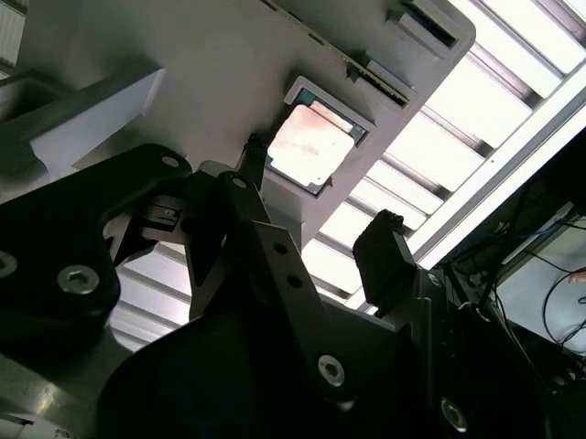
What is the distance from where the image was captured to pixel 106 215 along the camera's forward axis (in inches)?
3.09

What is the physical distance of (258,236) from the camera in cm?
8.8

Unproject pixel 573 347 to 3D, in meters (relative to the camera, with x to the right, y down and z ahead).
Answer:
(1.116, 0.516, 1.420)

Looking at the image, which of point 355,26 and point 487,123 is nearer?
point 355,26

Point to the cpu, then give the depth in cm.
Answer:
(310, 144), 22.3 cm

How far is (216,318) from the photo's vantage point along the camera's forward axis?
7.2cm

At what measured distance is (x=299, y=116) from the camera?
0.213 m

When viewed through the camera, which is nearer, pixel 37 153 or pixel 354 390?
pixel 354 390

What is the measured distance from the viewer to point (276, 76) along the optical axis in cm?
21.5

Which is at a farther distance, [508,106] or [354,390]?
[508,106]

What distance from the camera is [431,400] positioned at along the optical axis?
6.7 cm

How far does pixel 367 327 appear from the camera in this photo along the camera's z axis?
0.086 metres

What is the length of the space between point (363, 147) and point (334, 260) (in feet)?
0.333

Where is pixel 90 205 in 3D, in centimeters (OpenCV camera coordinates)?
(-4.4, -0.3, 7.8)

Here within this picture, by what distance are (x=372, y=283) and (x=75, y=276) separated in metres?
0.098

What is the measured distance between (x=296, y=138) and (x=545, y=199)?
123.2cm

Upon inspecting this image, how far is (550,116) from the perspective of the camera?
231 mm

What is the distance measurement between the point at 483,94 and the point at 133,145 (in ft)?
0.746
